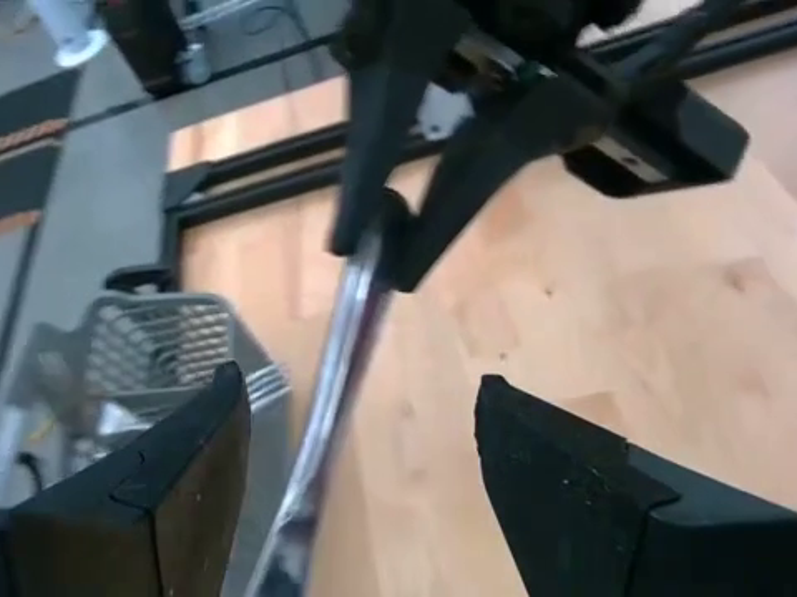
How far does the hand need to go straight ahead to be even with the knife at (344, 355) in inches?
1.8
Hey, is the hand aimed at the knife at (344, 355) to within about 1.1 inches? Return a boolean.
True
